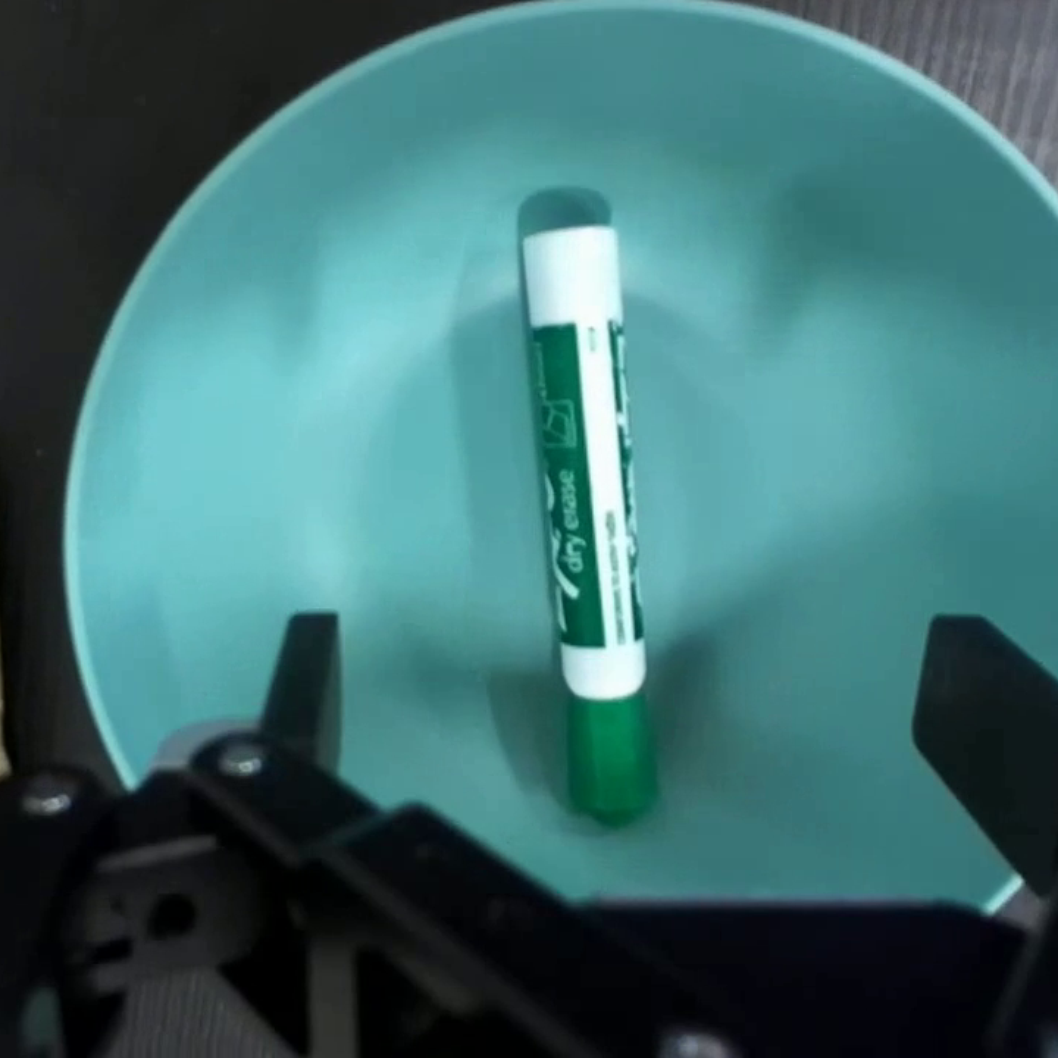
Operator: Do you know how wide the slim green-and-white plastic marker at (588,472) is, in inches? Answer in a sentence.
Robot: Width-wise, the slim green-and-white plastic marker at (588,472) comes in at 0.7 inches.
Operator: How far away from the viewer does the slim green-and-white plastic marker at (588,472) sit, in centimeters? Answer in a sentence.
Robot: The slim green-and-white plastic marker at (588,472) is at a depth of 21.2 centimeters.
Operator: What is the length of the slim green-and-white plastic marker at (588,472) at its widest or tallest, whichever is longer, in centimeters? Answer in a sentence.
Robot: Lengthwise, the slim green-and-white plastic marker at (588,472) comes in at around 13.0 centimeters.
